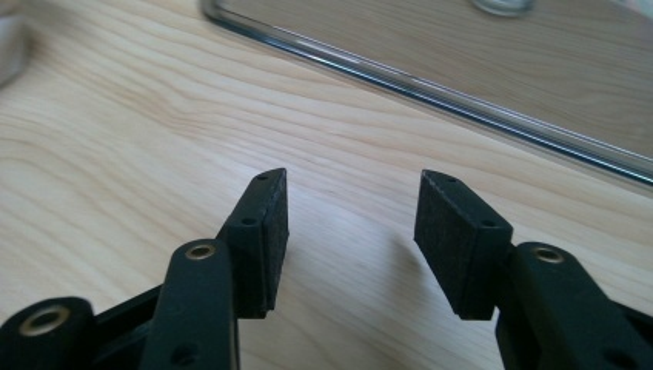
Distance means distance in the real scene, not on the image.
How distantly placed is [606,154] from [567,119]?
0.021 meters

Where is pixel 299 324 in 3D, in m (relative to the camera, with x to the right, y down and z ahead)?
(-0.008, 0.041, 0.100)

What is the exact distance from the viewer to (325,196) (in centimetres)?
12.2

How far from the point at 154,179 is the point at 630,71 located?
0.219 meters

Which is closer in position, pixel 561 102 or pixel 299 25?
pixel 561 102

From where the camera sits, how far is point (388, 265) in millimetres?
109

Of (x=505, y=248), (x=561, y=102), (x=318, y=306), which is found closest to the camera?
(x=505, y=248)

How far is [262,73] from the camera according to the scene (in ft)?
0.510

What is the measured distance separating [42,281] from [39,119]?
0.242 ft

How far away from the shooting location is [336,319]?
0.100 m

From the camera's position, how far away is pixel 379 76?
0.154 m

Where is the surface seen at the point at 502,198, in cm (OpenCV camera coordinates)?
(6.6, 0.4, 12.3)

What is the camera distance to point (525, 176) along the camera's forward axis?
12.9cm

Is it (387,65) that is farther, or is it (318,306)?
(387,65)

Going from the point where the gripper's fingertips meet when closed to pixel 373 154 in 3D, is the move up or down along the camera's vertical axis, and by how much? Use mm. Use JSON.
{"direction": "up", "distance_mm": 20}

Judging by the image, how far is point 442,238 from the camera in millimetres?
84

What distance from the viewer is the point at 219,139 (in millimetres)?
135

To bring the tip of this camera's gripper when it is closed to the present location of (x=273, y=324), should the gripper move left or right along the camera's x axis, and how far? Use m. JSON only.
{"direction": "left", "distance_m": 0.024}

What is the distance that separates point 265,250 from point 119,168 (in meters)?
0.088

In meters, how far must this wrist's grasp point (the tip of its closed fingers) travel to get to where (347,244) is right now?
0.012

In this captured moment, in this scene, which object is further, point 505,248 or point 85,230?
point 85,230

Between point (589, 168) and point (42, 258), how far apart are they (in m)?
0.200

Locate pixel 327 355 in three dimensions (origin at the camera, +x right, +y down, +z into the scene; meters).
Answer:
(0.001, 0.049, 0.096)

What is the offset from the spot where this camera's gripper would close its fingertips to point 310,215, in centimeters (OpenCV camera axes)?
(-1.4, 0.2, 0.6)

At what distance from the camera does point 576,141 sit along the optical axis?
13.6cm

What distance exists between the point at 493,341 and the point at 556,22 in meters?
0.173

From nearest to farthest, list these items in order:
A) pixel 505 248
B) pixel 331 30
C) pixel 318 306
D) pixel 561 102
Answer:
pixel 505 248 → pixel 318 306 → pixel 561 102 → pixel 331 30
